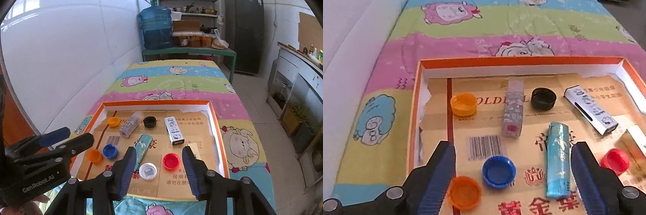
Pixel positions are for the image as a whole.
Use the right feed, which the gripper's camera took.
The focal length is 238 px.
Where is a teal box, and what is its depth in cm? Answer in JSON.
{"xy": [558, 159], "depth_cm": 22.1}
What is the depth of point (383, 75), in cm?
29.3
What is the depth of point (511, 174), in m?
0.21
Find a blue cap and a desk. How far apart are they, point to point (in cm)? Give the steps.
Blue cap: at (498, 170), depth ≈ 20.9 cm
Desk: at (504, 13), depth ≈ 47.0 cm
Difference in the image plane ≈ 22.4 cm
Depth difference = 47.0 - 20.9 = 26.1 cm
Total distance = sqrt(difference in the image plane^2 + depth difference^2) = sqrt(22.4^2 + 26.1^2) = 34.4 cm
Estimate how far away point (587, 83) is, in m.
0.34
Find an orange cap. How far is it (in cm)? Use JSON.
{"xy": [463, 192], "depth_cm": 19.1}
